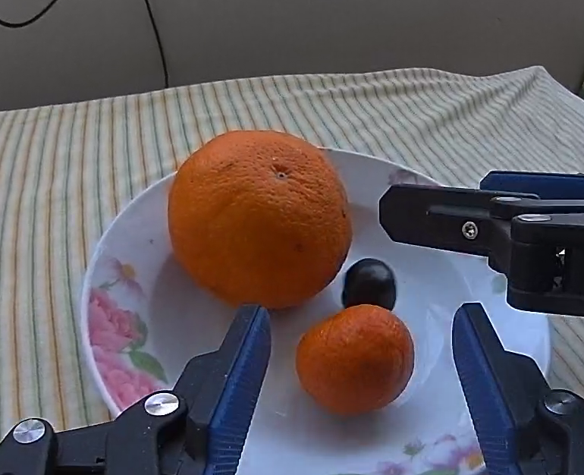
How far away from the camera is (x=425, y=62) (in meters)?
0.608

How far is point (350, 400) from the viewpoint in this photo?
0.140 metres

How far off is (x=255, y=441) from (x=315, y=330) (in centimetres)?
4.2

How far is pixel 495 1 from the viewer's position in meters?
0.564

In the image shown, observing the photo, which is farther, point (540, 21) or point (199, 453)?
point (540, 21)

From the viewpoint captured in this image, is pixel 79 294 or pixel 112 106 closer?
pixel 79 294

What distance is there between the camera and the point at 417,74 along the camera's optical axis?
0.375 metres

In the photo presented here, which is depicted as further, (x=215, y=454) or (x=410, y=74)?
(x=410, y=74)

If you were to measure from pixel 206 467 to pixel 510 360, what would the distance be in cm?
6.3

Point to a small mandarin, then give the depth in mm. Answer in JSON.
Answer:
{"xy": [354, 358], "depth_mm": 137}

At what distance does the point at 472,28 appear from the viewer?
58.6 centimetres

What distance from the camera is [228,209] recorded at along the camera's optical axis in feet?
0.510

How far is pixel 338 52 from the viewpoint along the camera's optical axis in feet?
1.837

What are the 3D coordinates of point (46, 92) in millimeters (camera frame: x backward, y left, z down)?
(-465, 287, -155)

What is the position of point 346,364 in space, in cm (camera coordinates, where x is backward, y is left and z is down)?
(-13.7, -1.6, 3.9)

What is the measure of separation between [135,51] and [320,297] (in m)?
0.408

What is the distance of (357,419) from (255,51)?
47.3 centimetres

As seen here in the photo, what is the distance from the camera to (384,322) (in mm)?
142
